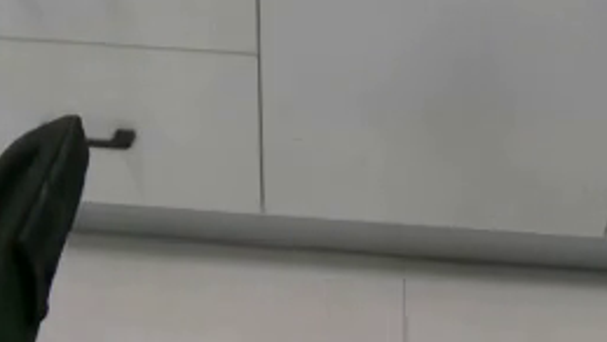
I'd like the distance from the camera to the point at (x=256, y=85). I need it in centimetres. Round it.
That's 75cm.
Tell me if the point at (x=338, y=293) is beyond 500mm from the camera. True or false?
true
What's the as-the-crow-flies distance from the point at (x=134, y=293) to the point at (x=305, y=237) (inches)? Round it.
8in or so.
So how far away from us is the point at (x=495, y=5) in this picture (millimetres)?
Depth: 673mm.
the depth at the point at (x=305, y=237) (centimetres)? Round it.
The point at (x=305, y=237) sits about 93cm away.
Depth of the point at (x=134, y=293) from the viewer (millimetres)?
893mm.
